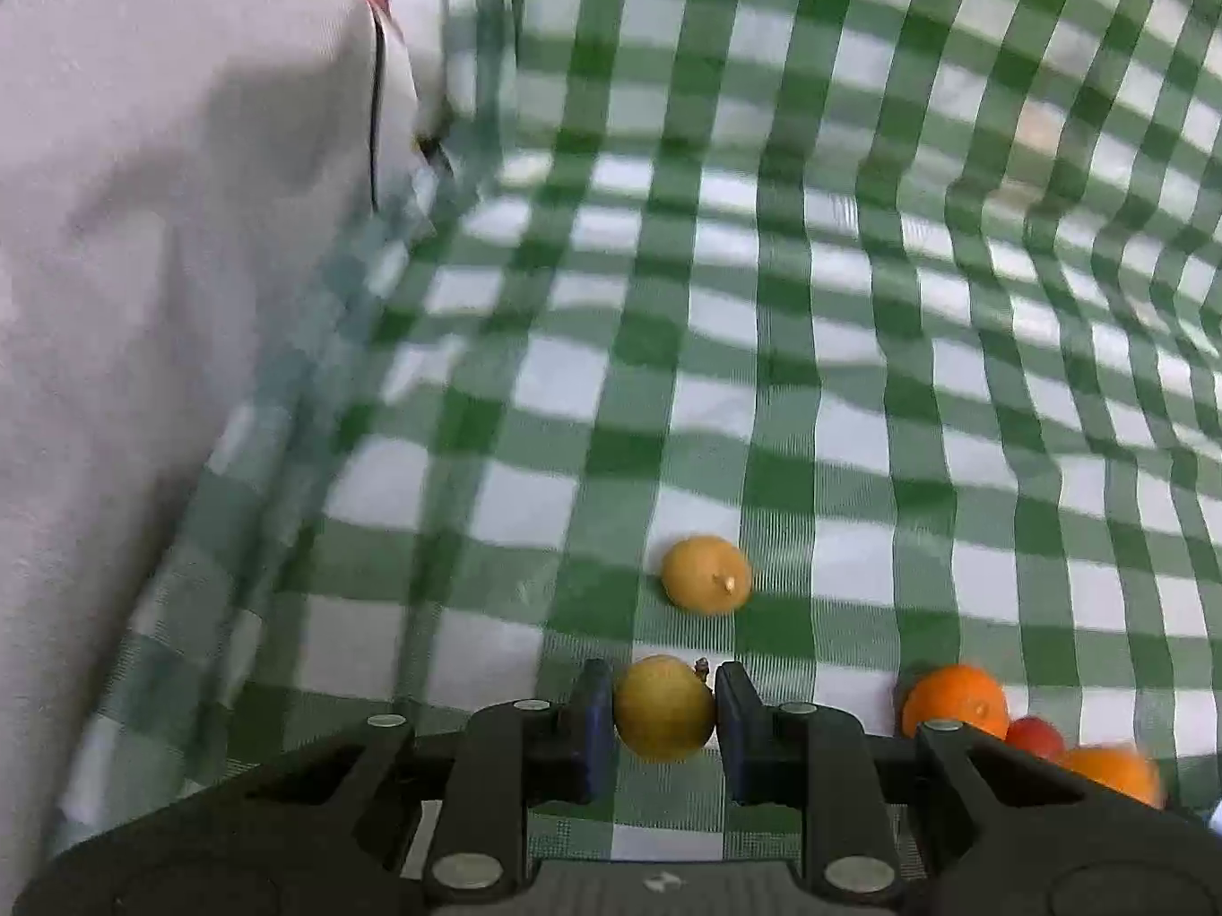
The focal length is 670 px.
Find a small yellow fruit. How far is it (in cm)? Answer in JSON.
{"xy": [663, 708], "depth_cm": 13.7}
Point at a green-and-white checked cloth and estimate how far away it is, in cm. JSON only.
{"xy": [966, 271], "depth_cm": 34.4}
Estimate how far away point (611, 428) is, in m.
0.247
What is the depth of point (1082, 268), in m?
0.372
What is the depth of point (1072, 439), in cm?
29.3
